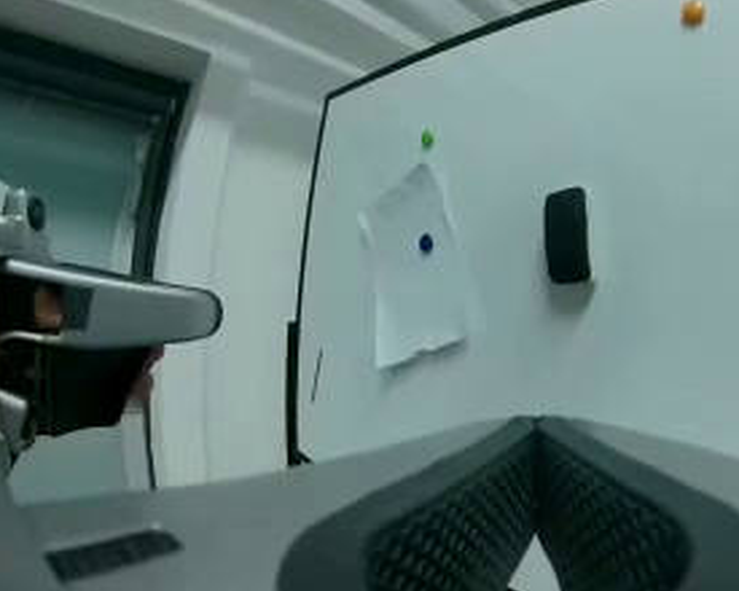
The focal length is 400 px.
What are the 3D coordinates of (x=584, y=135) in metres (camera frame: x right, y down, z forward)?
(0.260, -0.199, 0.430)

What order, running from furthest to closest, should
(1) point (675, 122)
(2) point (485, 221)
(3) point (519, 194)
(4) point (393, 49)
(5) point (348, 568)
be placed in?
(4) point (393, 49), (2) point (485, 221), (3) point (519, 194), (1) point (675, 122), (5) point (348, 568)

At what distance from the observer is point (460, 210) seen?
608mm

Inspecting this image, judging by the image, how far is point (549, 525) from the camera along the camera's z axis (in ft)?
0.31

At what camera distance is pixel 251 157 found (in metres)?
1.16

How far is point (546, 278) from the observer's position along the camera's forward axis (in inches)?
18.95

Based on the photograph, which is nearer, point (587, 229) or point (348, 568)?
point (348, 568)

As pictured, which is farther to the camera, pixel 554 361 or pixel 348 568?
pixel 554 361

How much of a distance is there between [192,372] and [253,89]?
2.544 feet

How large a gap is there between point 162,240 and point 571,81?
111.6 cm

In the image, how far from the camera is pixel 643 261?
37.4 cm

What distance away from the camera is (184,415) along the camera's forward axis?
3.649 feet

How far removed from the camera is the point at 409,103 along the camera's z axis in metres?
0.73

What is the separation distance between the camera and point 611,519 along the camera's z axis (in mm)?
71

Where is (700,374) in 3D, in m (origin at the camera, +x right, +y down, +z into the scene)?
(0.322, 0.099, 0.324)

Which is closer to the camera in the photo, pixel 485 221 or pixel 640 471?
pixel 640 471

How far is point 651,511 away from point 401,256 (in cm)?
67.1

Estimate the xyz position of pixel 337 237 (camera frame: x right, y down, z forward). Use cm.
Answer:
(-7.2, -12.3, 91.2)

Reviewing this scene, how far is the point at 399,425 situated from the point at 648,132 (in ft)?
2.02

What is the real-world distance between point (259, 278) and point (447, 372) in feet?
2.41

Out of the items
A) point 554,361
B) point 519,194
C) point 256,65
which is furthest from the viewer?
point 256,65

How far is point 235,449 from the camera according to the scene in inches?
47.13

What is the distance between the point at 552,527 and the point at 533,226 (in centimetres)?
46.3
